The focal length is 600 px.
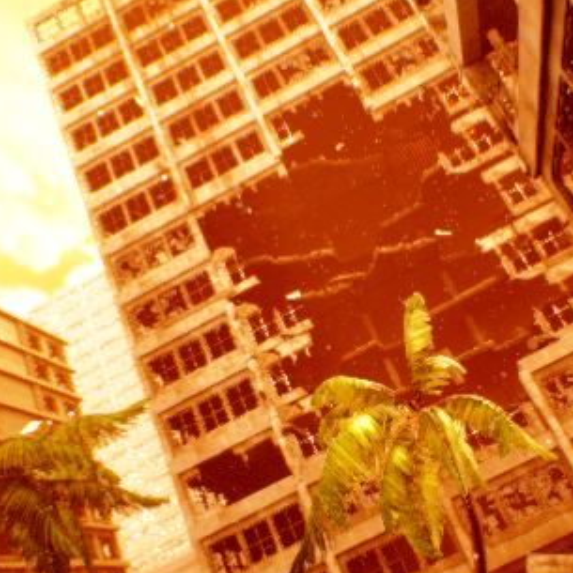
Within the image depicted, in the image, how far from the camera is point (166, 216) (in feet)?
105

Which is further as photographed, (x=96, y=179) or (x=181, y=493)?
(x=96, y=179)

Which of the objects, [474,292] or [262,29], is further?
[262,29]

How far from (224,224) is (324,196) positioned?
5648 millimetres

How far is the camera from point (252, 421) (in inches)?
1010

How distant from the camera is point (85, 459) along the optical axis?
12892 millimetres

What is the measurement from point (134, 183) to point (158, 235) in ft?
11.7

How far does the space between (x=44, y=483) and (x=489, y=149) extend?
2522cm

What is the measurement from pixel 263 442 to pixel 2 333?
32978mm

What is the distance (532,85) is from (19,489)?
13.2 m

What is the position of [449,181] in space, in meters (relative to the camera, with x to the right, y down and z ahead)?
(8.57, -5.29, 31.37)

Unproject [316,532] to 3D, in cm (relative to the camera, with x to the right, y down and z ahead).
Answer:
(62, 514, 1194)

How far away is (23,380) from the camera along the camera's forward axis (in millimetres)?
49371

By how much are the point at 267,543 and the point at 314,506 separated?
791 inches

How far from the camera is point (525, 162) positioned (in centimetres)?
1227

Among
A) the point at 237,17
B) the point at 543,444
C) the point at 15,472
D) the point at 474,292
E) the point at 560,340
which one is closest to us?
the point at 15,472

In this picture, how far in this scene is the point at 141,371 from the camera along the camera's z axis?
94.2ft

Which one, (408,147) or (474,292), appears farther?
(408,147)

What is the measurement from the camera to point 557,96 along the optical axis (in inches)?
387

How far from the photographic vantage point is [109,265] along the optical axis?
1258 inches

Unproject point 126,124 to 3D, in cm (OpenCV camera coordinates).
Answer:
(-873, -882, 3845)

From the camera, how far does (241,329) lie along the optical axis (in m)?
27.7

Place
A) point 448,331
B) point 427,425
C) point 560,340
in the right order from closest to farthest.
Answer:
point 427,425 < point 560,340 < point 448,331
